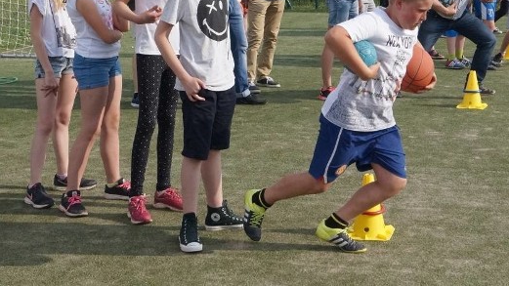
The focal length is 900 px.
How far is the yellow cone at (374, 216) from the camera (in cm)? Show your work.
Endpoints: (373, 173), (356, 240)
Physical span ≈ 40.6 cm
Apparent span = √((373 - 356)² + (240 - 173)²) = 69 px
Depth = focal length · physical span / apparent span = 900 · 40.6 / 69 = 529.6 cm
